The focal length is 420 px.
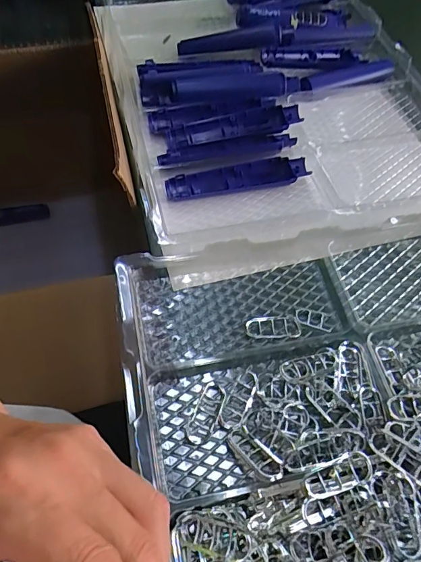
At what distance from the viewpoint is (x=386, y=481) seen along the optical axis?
31.3 cm

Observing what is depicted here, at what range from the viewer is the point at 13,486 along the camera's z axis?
0.155 m

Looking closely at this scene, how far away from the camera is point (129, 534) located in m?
0.167

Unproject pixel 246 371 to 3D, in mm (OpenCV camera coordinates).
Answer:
(33, 81, 376)

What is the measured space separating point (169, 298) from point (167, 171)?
164mm

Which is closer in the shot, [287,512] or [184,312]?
[287,512]

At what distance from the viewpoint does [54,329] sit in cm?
58.4

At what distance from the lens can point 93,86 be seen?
24.60 inches

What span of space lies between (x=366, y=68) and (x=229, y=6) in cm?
24.9

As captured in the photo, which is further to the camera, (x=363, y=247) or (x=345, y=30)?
(x=345, y=30)

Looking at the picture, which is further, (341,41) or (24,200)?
(24,200)

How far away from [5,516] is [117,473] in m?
0.053

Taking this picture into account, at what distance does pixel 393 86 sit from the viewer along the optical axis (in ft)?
2.026

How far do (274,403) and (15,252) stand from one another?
0.674m

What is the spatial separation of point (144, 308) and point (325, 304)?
180 mm

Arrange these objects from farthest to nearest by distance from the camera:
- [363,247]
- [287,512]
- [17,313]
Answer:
[17,313] → [363,247] → [287,512]

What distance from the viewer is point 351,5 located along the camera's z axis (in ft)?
2.356

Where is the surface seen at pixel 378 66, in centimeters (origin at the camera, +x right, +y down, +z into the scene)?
(25.7, -32.8, 63.9)

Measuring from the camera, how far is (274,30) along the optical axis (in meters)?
0.612

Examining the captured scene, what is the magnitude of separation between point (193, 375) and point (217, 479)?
0.281 feet

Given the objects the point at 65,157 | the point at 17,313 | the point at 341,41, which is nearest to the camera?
the point at 17,313

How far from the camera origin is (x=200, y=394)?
365 mm

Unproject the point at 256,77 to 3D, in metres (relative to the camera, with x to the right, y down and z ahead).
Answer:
(0.063, -0.275, 0.565)
